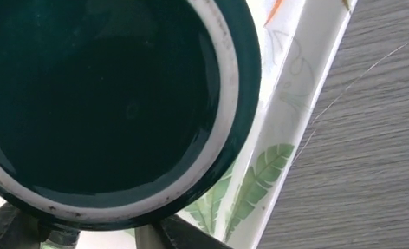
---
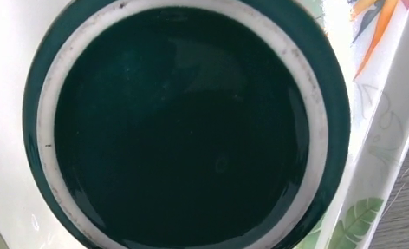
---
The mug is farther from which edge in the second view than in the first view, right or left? left
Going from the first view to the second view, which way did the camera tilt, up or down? up
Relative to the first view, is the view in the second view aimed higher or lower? higher
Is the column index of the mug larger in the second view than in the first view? yes
